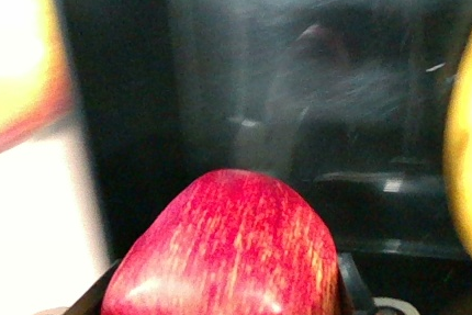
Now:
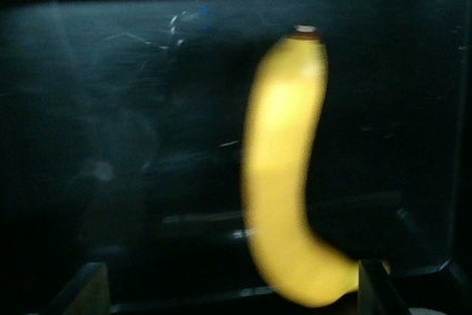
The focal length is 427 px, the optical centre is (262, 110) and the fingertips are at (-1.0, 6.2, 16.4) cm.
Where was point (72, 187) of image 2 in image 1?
[246, 98]
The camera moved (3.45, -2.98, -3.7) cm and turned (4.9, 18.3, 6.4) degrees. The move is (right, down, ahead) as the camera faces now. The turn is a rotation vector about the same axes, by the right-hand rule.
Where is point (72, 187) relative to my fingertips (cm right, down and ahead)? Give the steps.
In image 1: (246, 98)
Lens distortion: small
Corrected for the turn = (246, 98) rotated by (-4.9, -18.3, -6.4) degrees = (104, 145)
Parallax in y = 145 - 187 = -42 px
Pixels from centre = 145 - 110 = 35 px
Depth = (focal length × move down - pixels from centre × move ahead) / parallax = (427 × (-2.98) - 35 × (-3.7)) / (-42) = (-1272.46 - (-129.5)) / (-42) = -1142.96 / (-42) = 27.2 cm
Right of the camera = (x - centre x) × depth / focal length = (72 - 262) × 27.2 / 427 = -12.1 cm
Down from the camera = (y - centre y) × depth / focal length = (187 - 110) × 27.2 / 427 = 4.9 cm
Offset = (right, down, depth) - fingertips = (-12.1, 4.9, 27.2) - (-1.0, 6.2, 16.4) = (-11.1, -1.3, 10.8) cm
Between the fingers? no
